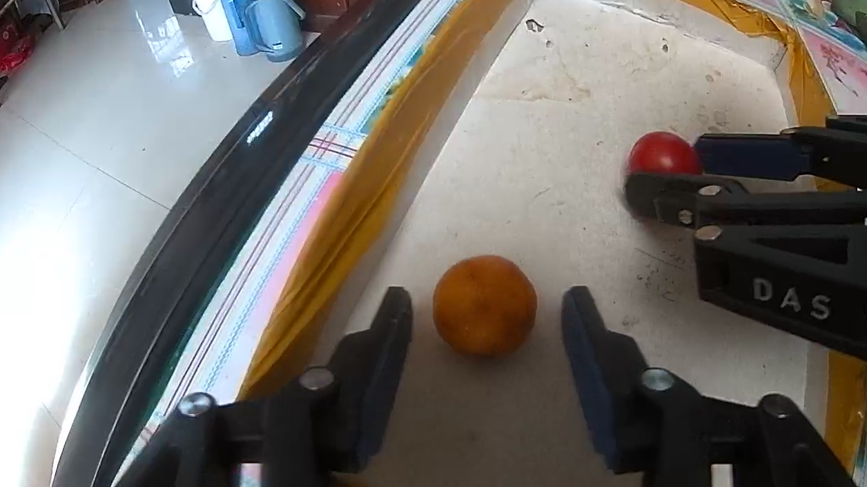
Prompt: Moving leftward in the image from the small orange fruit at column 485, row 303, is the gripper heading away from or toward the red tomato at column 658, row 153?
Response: away from

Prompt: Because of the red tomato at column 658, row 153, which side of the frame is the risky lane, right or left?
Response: right

